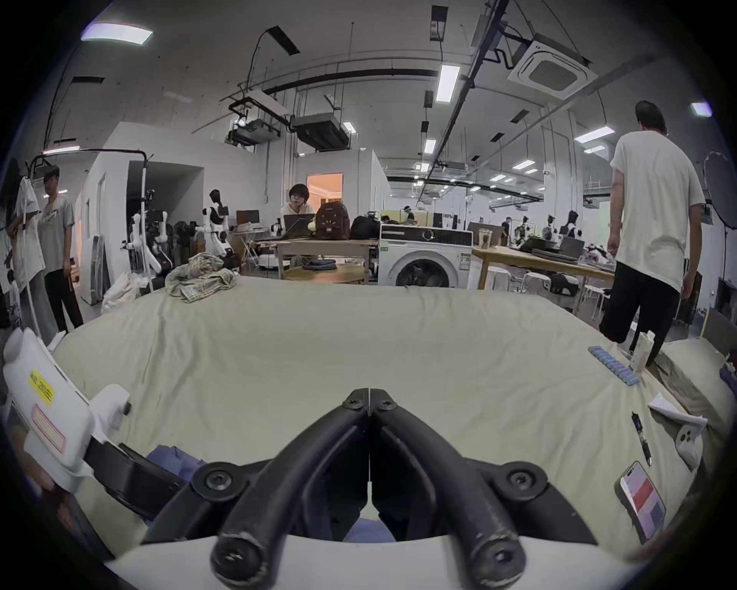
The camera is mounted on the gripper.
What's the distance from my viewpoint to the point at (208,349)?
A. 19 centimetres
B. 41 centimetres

B

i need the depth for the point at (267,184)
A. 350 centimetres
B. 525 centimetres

B

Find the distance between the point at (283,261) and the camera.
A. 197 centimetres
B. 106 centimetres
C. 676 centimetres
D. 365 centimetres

A

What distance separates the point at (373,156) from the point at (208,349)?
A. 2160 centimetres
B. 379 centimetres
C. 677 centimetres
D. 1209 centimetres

C

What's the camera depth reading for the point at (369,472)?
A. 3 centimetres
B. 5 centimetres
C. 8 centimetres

C

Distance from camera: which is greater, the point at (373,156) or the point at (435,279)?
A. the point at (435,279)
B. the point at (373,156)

B

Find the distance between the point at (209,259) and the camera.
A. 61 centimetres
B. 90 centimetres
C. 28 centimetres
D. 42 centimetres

B

